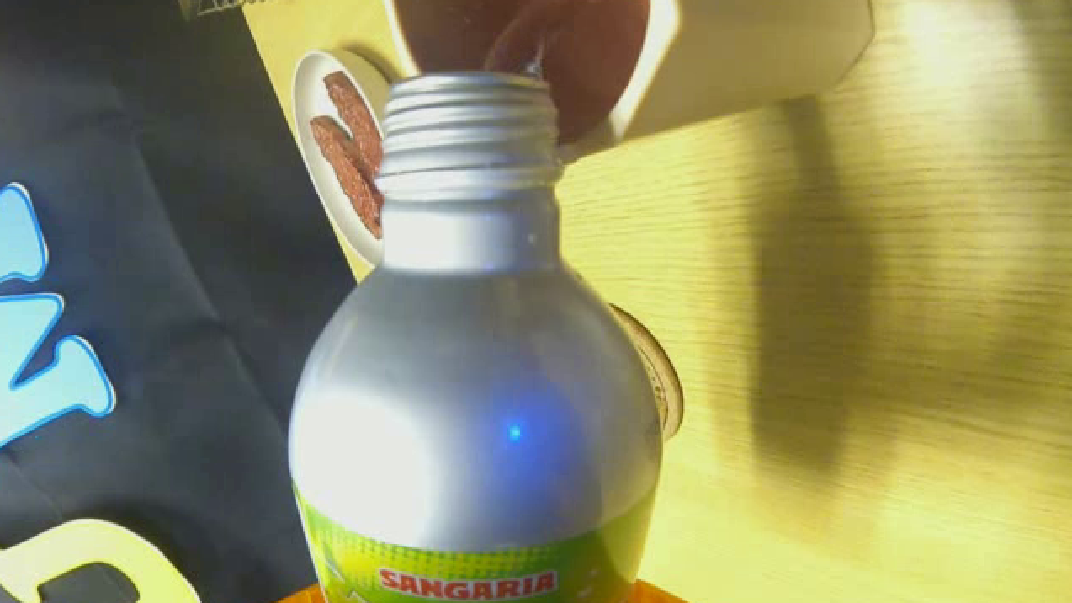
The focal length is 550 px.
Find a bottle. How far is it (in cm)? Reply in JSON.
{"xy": [477, 423], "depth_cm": 7.3}
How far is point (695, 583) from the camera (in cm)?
33.7
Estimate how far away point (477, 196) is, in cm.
7.6
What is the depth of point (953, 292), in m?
0.135
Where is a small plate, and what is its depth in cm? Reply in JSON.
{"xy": [327, 61], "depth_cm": 36.1}
